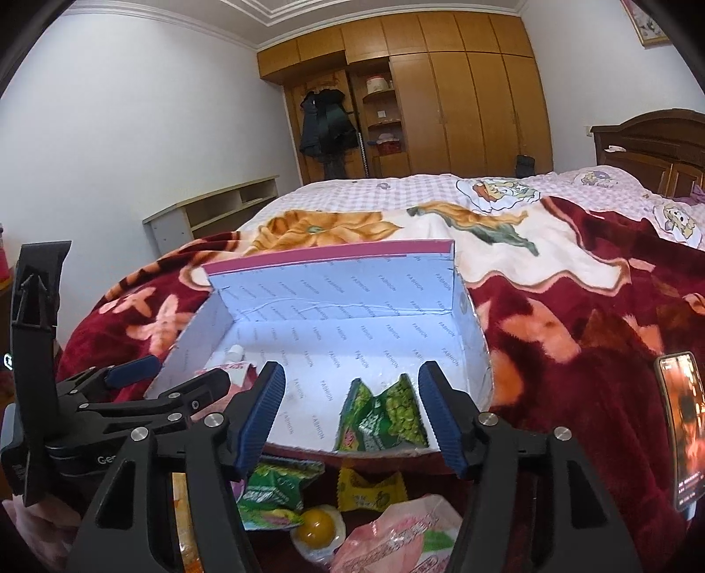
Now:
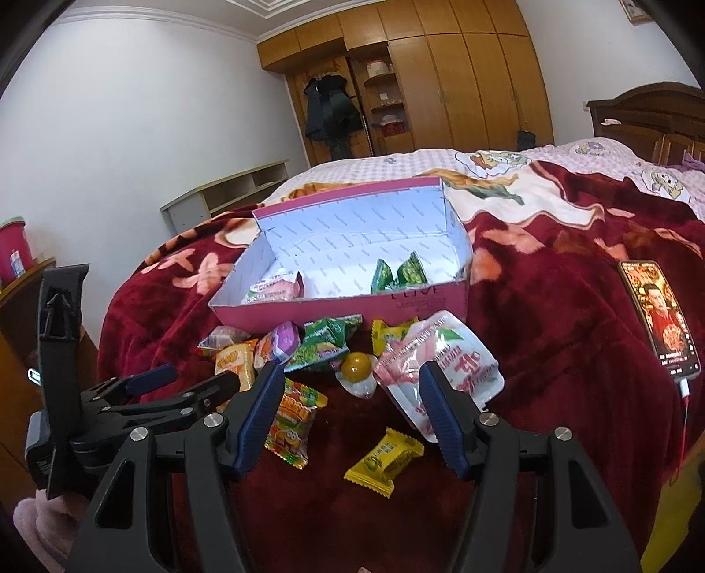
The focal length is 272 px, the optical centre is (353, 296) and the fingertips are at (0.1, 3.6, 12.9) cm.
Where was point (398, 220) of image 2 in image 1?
[387, 293]
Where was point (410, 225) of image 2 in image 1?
[404, 300]
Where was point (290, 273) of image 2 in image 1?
[240, 366]
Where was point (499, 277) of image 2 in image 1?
[519, 400]
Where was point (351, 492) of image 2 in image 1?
out of view
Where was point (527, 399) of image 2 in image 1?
out of view
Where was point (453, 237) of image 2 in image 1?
[460, 324]
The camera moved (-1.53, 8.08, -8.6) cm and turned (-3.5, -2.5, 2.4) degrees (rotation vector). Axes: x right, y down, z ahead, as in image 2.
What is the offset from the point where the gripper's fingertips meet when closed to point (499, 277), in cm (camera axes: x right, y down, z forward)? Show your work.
Match in image 1: (519, 400)
Lens distortion: too large to triangulate
Depth by eye ≈ 24.6 cm
Right of the camera ≈ 14.8 cm
Down from the camera ≈ -1.8 cm
From the fingertips = (right, down, depth) - fingertips = (14.8, -1.8, 24.6) - (0.1, 3.6, 12.9) = (14.7, -5.4, 11.7) cm
Would the fingertips close on that exact spot? no
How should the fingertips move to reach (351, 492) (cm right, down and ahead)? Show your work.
Match in image 1: out of view, so can't triangulate
Depth by eye ≈ 13.9 cm
Right of the camera ≈ -0.1 cm
Down from the camera ≈ 12.4 cm
From the fingertips = (right, down, depth) - fingertips = (-0.1, 12.4, 13.9) - (0.1, 3.6, 12.9) = (-0.2, 8.8, 1.0) cm
Would the fingertips close on that exact spot? no
